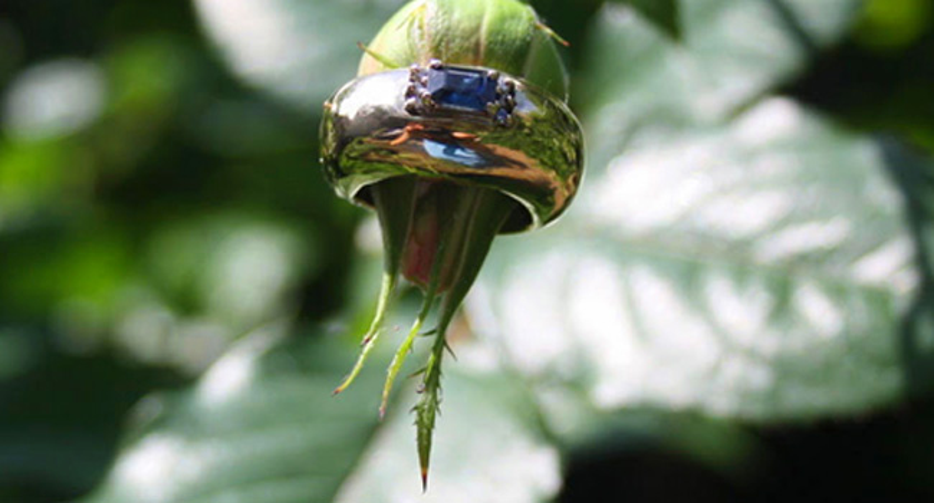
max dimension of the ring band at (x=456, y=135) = 0.8 inches
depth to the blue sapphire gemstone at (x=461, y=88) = 5.2 inches
